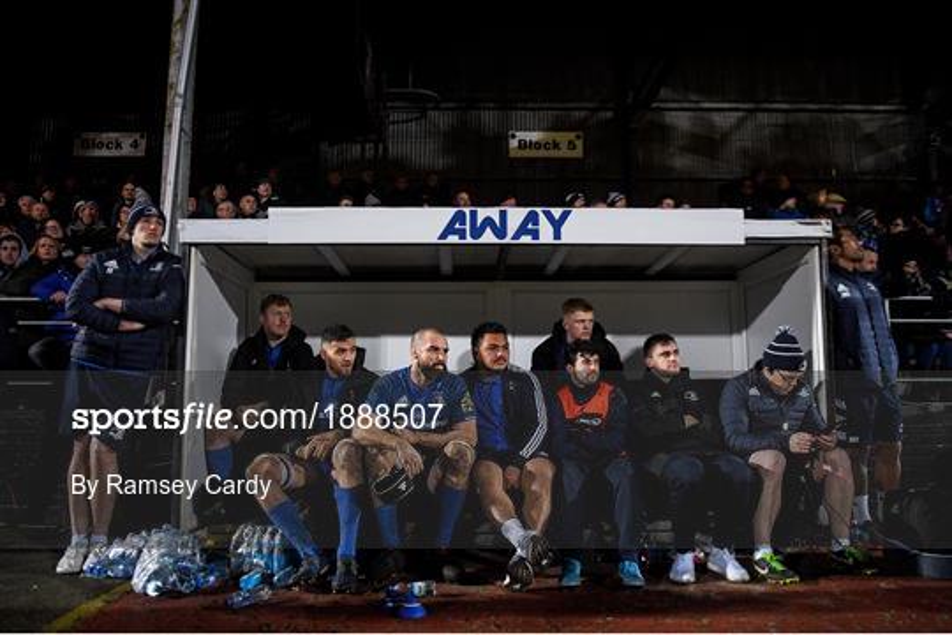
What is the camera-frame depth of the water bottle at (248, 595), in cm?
387.2
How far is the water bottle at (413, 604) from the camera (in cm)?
367.4
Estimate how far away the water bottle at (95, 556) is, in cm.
434.0
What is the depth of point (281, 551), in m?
4.29
